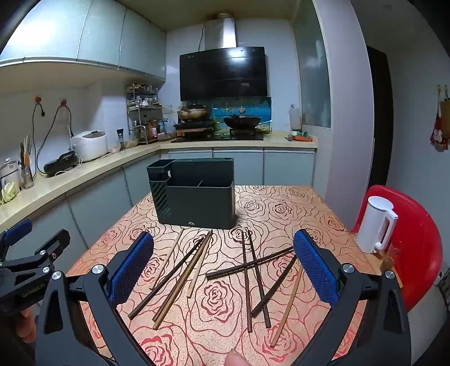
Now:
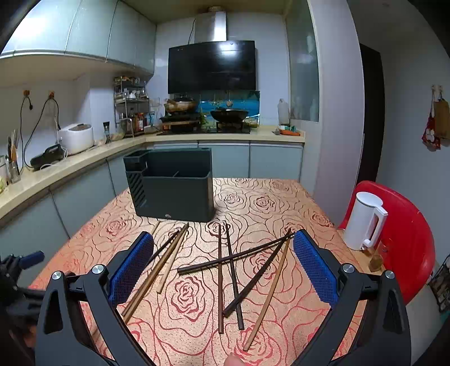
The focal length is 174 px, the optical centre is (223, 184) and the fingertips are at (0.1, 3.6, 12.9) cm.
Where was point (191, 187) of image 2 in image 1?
[214, 196]
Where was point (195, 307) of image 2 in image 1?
[225, 309]
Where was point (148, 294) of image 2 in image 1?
[178, 299]
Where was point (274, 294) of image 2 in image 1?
[296, 295]
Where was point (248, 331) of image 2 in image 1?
[275, 328]
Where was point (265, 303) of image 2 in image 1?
[288, 303]
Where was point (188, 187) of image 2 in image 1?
[212, 196]
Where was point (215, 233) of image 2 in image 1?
[238, 239]
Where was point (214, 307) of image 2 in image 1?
[242, 308]
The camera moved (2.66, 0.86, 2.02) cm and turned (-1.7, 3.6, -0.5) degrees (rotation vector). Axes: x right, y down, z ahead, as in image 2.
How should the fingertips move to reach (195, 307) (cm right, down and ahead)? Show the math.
Match in image 1: (225, 309)
Lens distortion: too large to triangulate
Depth ≈ 20.1 cm
Right of the camera ≈ -4.0 cm
Down from the camera ≈ 17.5 cm
From the fingertips = (right, down, depth) - fingertips = (-4.0, 17.5, 20.1) - (0.1, 3.6, 12.9) = (-4.1, 13.9, 7.2) cm
Between the fingers? no
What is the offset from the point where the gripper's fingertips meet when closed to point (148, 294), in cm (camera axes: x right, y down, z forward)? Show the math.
Match in image 1: (178, 299)
Lens distortion: too large to triangulate
Depth ≈ 21.2 cm
Right of the camera ≈ -11.7 cm
Down from the camera ≈ 17.1 cm
From the fingertips = (right, down, depth) - fingertips = (-11.7, 17.1, 21.2) - (0.1, 3.6, 12.9) = (-11.8, 13.5, 8.3) cm
Between the fingers? no
